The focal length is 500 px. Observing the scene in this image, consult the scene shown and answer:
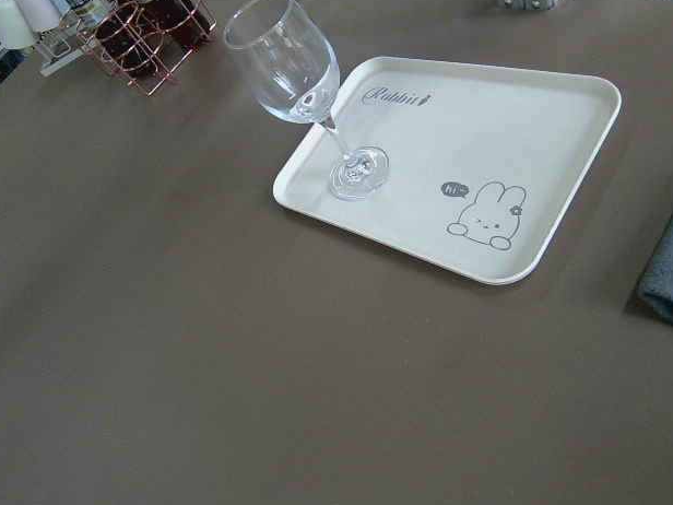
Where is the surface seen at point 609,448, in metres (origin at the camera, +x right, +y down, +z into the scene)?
(0.173, 0.125, 0.319)

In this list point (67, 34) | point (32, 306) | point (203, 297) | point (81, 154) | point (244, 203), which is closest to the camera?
point (203, 297)

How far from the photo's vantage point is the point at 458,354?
1.290 feet

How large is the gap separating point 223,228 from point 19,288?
0.36 meters

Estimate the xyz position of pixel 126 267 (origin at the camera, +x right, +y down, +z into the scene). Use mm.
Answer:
(-266, 19, 641)

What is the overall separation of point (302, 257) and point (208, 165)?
0.24 metres

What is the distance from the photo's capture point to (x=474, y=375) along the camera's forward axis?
380 mm

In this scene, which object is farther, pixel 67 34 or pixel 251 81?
pixel 67 34

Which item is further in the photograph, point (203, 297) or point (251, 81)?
point (203, 297)

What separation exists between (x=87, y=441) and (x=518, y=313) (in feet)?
1.46

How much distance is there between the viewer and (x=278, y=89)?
0.41 meters

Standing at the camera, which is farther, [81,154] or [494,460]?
[81,154]

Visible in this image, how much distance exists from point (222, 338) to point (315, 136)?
10.02 inches

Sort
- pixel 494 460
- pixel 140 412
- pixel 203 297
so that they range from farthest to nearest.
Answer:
pixel 203 297
pixel 140 412
pixel 494 460

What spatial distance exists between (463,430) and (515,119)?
0.29m

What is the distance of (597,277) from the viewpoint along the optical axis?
0.38m

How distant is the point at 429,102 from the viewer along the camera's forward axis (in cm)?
54.3

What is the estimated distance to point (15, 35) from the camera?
3.407ft

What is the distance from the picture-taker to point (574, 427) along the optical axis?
0.33 meters

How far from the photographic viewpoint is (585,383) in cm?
34.4

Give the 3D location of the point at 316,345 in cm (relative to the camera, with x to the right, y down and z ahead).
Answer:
(-1.8, 8.4, 45.6)

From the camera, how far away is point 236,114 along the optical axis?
70.5 cm

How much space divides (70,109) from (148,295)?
57.3 centimetres
